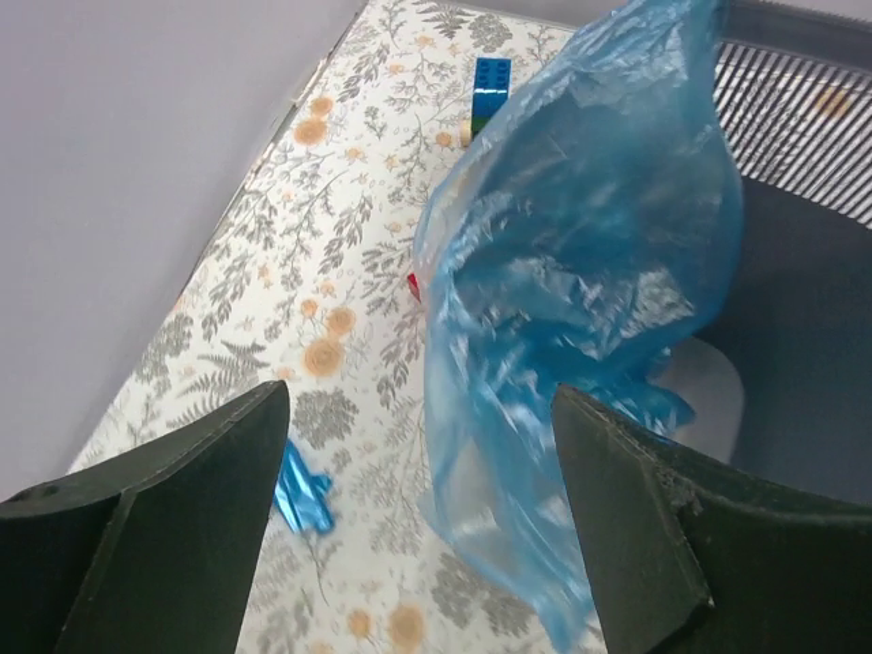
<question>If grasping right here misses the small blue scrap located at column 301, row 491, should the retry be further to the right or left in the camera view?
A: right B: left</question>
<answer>B</answer>
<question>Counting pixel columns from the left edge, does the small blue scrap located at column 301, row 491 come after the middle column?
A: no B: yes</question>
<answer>A</answer>
